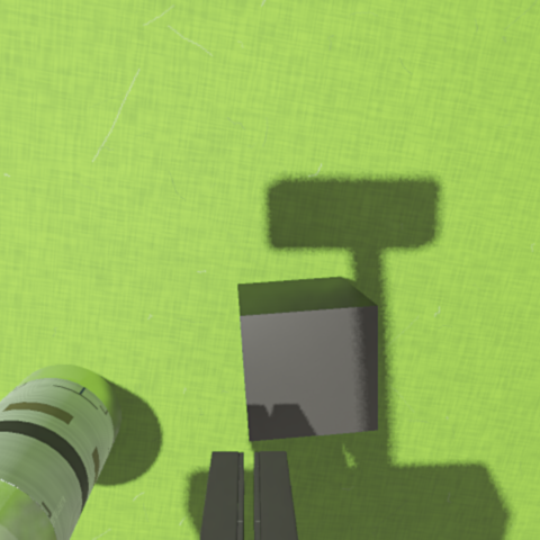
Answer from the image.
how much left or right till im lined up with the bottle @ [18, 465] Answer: 7.6cm left
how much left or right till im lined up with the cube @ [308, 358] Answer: 2.2cm right
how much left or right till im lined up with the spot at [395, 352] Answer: 7.5cm right
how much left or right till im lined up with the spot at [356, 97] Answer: 4.8cm right
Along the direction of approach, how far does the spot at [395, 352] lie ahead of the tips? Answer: 8.2cm
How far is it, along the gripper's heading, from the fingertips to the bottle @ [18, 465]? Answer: 0.6cm
